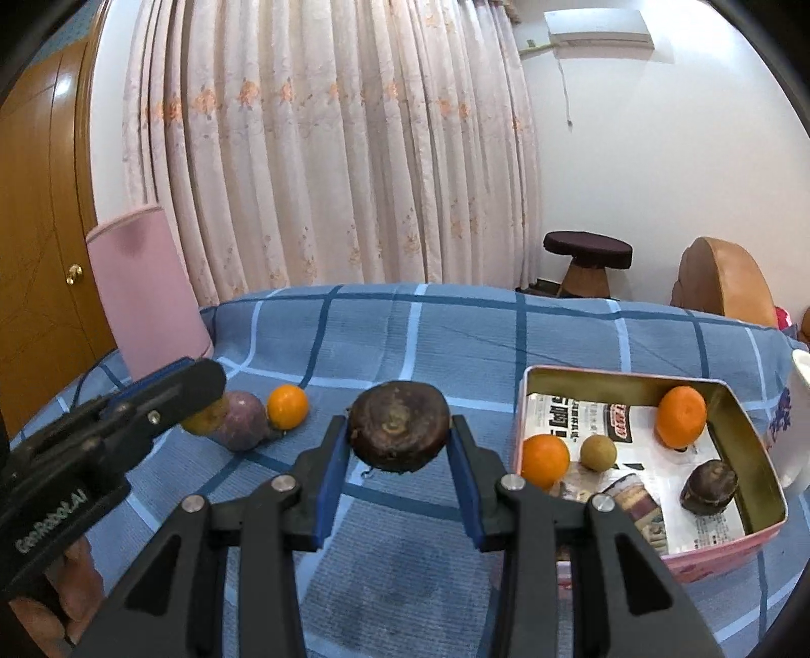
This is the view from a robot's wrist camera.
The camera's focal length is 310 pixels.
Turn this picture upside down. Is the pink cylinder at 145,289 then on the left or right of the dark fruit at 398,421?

Right.

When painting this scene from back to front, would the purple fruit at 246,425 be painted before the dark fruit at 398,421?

Yes.

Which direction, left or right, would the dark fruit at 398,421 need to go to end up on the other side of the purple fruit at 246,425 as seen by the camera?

Left.

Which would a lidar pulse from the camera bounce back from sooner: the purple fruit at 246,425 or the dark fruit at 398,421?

The dark fruit.

